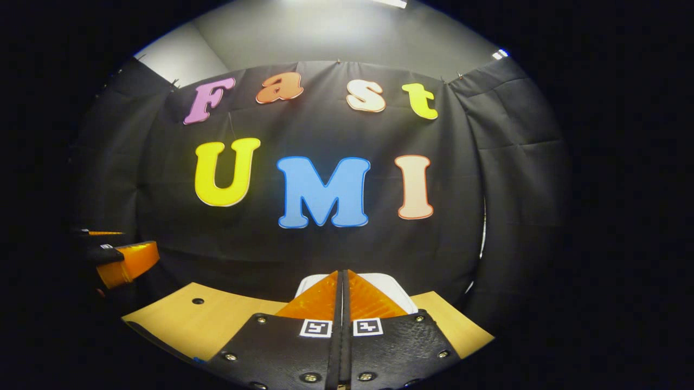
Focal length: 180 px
Is pixel (470, 258) nearer than 30 cm to the camera or not? -> No.
Roughly how far is pixel (400, 132) from pixel (233, 288) in the actual scene? -> Approximately 109.2 cm.
As seen in the photo, which lies farther from the camera: pixel (419, 122) or pixel (233, 288)? -> Pixel (419, 122).
i need the depth for pixel (400, 132) -> Approximately 68.9 cm.
Any idea how far pixel (470, 258) is from pixel (368, 190)? -> Approximately 68.7 cm.
Compute the depth of pixel (220, 267) in camera coordinates. -> Approximately 55.5 cm.
What's the camera's distance to pixel (414, 236)? -> Approximately 68.0 cm.
Length of the straight line joining pixel (220, 267) and pixel (419, 122)? -> Approximately 118.7 cm.
